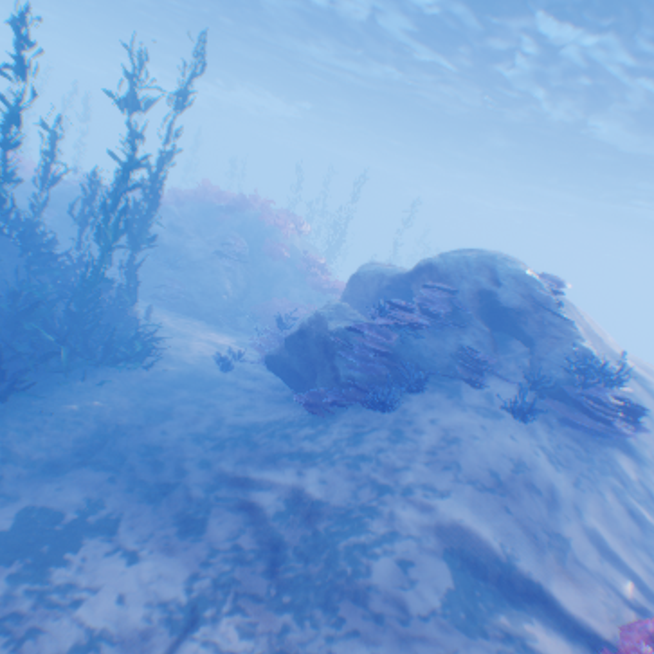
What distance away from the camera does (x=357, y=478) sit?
823 cm

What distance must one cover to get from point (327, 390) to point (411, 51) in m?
20.5

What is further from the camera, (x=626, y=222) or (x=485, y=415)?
(x=626, y=222)

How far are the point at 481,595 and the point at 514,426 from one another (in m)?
3.23

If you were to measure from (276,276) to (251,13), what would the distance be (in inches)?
563

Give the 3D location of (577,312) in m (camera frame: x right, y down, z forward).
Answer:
(5.41, -0.33, 12.80)

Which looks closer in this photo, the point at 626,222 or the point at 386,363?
the point at 386,363

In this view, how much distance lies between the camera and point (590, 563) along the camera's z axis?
7.82 m

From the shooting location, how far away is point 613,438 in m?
10.2

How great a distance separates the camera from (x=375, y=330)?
10200 millimetres

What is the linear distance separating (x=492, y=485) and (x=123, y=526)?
16.6 ft

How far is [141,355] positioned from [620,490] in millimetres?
9602

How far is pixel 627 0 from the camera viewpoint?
16.1 metres

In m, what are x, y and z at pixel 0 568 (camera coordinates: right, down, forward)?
(-3.87, 2.85, 6.71)

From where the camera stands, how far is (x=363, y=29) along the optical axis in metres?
24.6

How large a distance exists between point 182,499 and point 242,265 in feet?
44.4

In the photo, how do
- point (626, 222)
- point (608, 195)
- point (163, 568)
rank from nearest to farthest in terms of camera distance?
point (163, 568), point (608, 195), point (626, 222)

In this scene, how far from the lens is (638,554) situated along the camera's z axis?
27.8 ft

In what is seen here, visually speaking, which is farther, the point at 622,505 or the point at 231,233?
the point at 231,233

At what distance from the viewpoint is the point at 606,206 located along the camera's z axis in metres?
45.7

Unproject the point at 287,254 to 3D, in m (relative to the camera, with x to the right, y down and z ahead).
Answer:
(-1.59, -2.82, 22.26)

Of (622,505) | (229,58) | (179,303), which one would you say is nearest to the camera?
(622,505)

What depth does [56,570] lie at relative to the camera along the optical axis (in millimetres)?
6833
